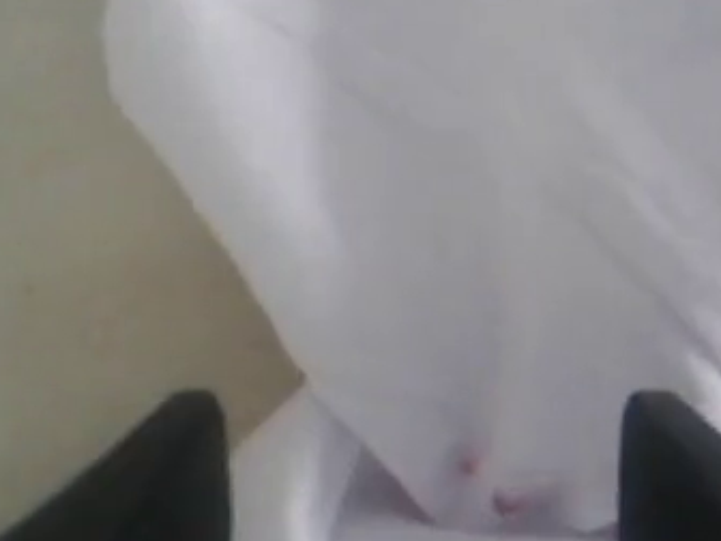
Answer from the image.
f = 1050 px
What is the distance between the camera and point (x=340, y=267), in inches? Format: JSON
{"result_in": 6.1}

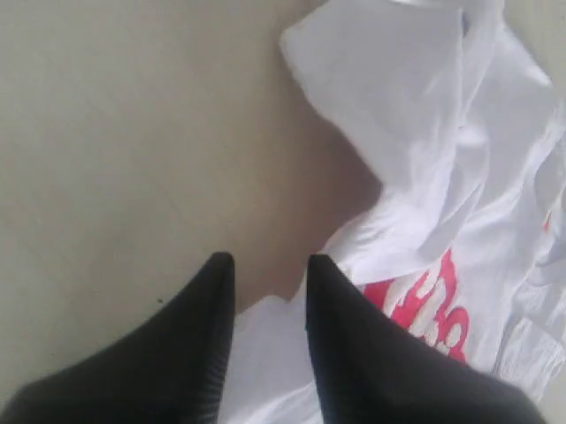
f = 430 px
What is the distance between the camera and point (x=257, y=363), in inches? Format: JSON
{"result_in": 6.0}

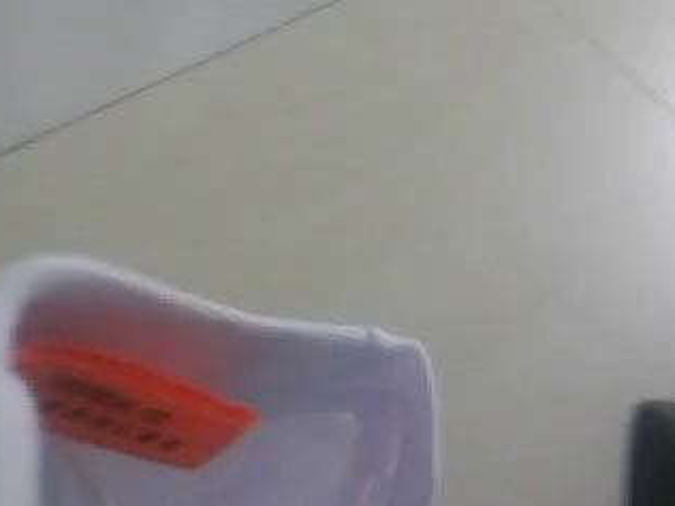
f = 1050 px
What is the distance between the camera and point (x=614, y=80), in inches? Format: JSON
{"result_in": 31.4}

